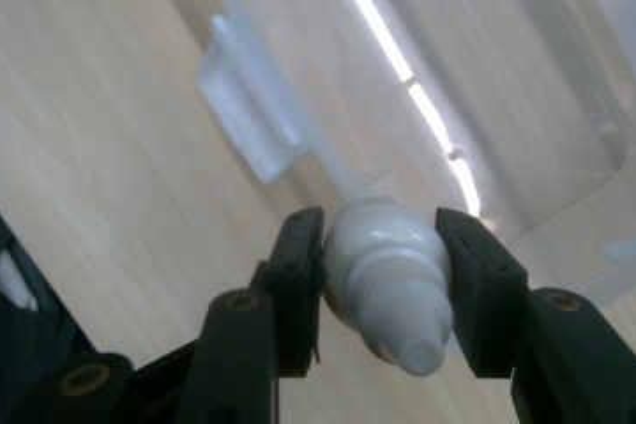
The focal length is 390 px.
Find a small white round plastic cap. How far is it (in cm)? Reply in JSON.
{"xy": [398, 301], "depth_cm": 6.9}
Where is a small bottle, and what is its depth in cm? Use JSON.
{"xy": [386, 260], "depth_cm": 7.7}
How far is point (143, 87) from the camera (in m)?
0.253
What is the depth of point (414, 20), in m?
0.251
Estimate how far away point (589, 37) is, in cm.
25.4
